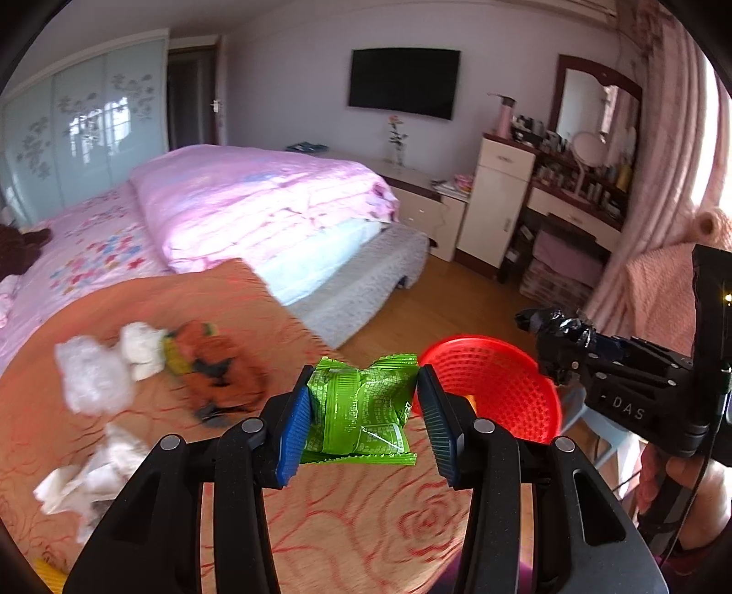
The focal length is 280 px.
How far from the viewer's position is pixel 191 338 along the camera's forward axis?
0.187m

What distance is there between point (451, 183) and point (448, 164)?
32.8cm

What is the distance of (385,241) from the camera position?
3.681ft

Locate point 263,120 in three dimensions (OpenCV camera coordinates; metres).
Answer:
(-1.193, -2.151, 2.633)

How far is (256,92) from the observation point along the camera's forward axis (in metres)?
2.453

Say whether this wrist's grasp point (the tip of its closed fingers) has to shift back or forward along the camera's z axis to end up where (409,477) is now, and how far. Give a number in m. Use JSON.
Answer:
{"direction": "forward", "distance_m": 0.053}

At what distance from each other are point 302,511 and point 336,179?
0.905 meters

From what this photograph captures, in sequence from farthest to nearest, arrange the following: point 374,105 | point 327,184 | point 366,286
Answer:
point 374,105, point 366,286, point 327,184

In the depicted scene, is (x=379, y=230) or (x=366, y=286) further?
(x=379, y=230)

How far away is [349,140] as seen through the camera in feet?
6.960

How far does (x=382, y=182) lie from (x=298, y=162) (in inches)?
14.33

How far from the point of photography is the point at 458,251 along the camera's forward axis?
1.593 m

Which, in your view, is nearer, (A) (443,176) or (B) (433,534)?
(B) (433,534)

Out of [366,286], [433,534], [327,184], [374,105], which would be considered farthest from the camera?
[374,105]

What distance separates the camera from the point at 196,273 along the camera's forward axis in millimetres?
359

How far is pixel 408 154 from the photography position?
1.840m

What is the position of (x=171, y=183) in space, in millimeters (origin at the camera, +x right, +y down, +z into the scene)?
(-689, -428, 757)

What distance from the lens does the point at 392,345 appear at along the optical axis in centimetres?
109.2

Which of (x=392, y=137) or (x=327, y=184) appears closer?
(x=327, y=184)

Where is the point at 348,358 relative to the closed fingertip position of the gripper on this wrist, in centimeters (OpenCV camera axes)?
(-6.4, 16.3, 89.6)

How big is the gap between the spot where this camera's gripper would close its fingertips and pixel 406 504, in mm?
120

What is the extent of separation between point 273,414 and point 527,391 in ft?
1.255

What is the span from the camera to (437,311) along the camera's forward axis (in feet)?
4.155

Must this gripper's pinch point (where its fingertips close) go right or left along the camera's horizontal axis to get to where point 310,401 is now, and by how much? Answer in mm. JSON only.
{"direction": "left", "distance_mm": 21}

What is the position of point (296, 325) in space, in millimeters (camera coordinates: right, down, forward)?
(-75, 22, 301)

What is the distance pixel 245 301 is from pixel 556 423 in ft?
1.352

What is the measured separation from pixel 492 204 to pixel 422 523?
1.479 metres
